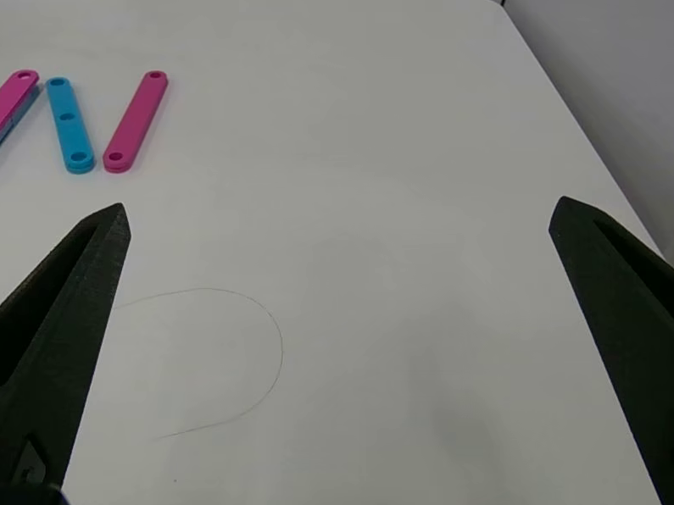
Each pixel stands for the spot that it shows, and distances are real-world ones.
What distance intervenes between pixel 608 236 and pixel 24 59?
46.6 cm

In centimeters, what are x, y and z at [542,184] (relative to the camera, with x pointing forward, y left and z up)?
(38.9, -14.0, 4.7)

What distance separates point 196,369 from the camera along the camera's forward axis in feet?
0.81

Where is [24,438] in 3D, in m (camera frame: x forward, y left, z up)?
(0.075, 0.044, -0.026)

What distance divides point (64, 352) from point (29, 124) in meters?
0.34

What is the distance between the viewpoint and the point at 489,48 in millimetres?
553

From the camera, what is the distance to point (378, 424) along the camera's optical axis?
0.786 feet

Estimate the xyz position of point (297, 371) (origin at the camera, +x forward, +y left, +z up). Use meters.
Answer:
(0.253, 0.019, -0.054)

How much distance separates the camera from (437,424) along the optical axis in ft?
0.80

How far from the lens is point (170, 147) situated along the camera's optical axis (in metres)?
0.36

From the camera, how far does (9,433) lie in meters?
0.07

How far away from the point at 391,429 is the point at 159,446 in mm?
96

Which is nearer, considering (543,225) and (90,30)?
(543,225)

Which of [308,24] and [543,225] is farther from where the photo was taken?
[308,24]

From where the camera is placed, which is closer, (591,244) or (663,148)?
(591,244)

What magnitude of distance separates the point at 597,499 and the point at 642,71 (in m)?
0.34

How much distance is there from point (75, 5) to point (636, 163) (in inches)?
20.46

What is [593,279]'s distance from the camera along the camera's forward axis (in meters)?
0.11

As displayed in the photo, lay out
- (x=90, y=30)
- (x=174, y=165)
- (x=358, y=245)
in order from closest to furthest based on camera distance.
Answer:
(x=358, y=245)
(x=174, y=165)
(x=90, y=30)

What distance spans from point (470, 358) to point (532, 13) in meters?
0.47

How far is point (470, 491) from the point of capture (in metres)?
0.22

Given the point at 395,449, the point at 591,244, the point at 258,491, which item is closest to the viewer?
the point at 591,244

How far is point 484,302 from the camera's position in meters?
0.30
